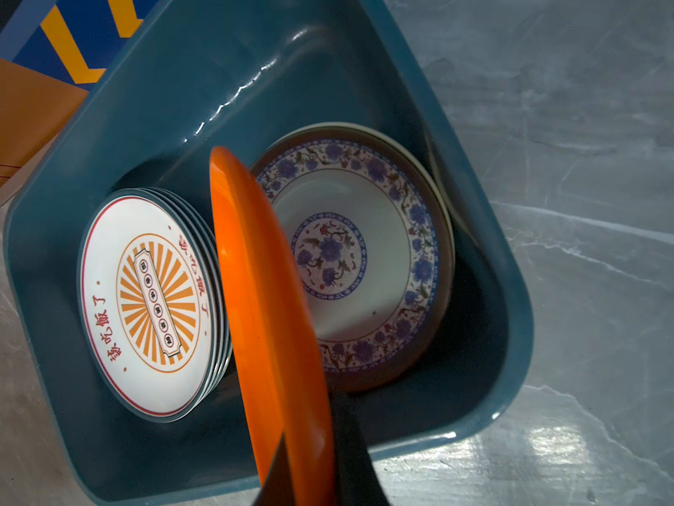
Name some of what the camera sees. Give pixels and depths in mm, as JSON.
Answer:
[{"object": "blue patterned plate", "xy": [354, 258], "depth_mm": 181}]

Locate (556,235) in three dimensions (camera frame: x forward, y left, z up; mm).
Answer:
(163, -119, 9)

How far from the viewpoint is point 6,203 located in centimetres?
36.4

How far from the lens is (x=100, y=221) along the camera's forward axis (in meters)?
0.239

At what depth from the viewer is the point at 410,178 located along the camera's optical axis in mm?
156

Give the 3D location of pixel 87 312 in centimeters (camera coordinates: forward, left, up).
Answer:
(26.2, 24.2, -5.4)

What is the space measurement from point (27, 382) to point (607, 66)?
2.236 ft

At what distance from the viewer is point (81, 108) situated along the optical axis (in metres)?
0.178

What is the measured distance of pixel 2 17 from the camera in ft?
0.686

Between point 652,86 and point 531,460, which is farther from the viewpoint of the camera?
point 531,460

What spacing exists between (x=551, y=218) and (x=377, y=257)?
0.096 meters

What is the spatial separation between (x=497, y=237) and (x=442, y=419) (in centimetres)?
7.3

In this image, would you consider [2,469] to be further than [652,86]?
Yes

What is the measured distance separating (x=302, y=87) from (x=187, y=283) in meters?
0.162

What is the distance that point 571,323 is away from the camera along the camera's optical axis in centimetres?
16.5

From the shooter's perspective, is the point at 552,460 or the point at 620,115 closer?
the point at 620,115

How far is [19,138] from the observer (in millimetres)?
333

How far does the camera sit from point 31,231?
0.782 feet
